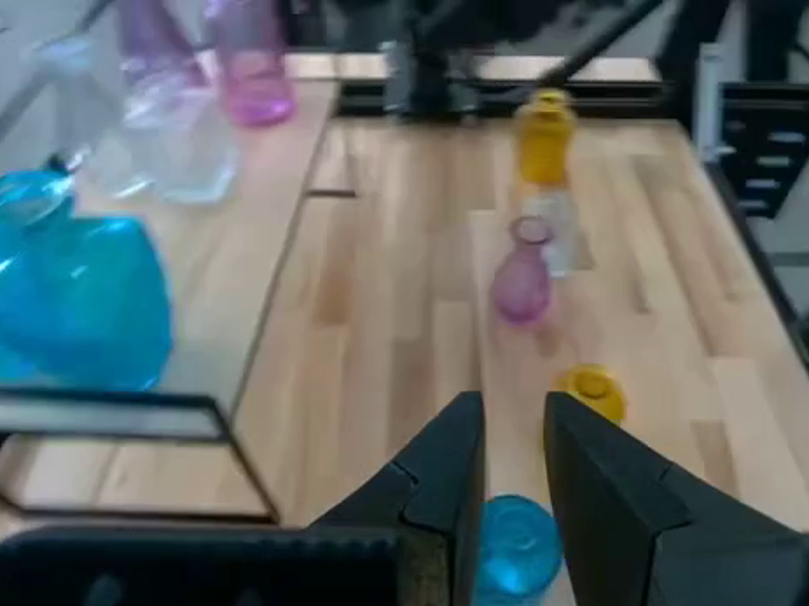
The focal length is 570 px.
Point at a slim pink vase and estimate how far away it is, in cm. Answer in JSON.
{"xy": [254, 81], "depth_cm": 50.3}
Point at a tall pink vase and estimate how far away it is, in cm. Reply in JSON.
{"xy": [158, 53], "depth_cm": 48.9}
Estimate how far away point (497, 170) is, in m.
0.73
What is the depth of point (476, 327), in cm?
56.6
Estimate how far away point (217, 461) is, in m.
0.47
